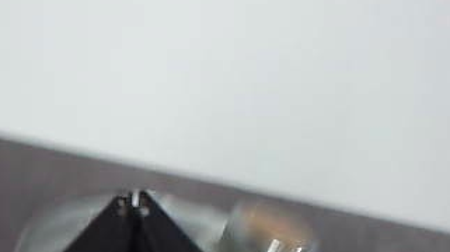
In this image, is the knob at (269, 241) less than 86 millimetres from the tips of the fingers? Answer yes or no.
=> No.
